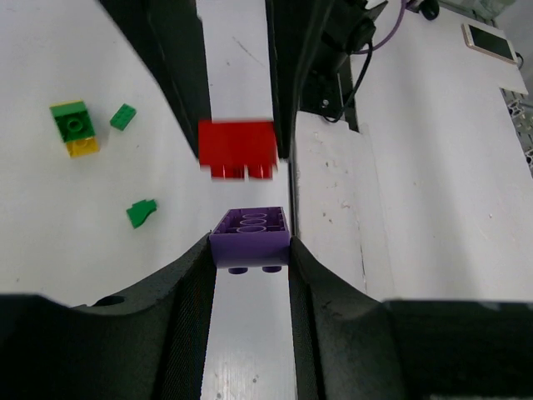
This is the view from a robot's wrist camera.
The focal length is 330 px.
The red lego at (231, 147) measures 3.1 centimetres across.
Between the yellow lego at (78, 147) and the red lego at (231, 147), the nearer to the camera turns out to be the red lego.
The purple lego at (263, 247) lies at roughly 13.1 centimetres from the camera.
